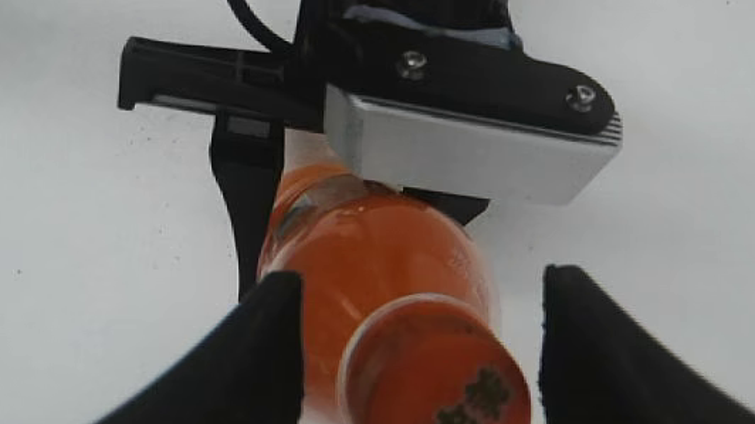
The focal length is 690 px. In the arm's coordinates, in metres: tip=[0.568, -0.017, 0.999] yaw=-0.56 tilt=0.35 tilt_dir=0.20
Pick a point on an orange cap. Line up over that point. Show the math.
Orange cap: at (439, 416)
Where the gripper would land: (428, 322)
Offset right in the image ≈ -0.001 m
Offset up in the image ≈ -0.011 m
Image right, in the arm's axes = (cos(yaw), sin(yaw)) = (cos(-0.56), sin(-0.56)) = (0.847, -0.531)
Image up, in the arm's axes = (-sin(yaw), cos(yaw)) = (0.531, 0.847)
Move = offset right · image right + offset up · image up = -0.001 · (0.847, -0.531) + (-0.011) · (0.531, 0.847) = (-0.007, -0.009) m
New position = tip + move = (0.568, -0.017) + (-0.007, -0.009) = (0.561, -0.026) m
Distance to move = √((-0.007)² + (-0.009)²) = 0.011 m
Lined up before the move (within 0.02 m)? 0.011 < 0.02, so yes
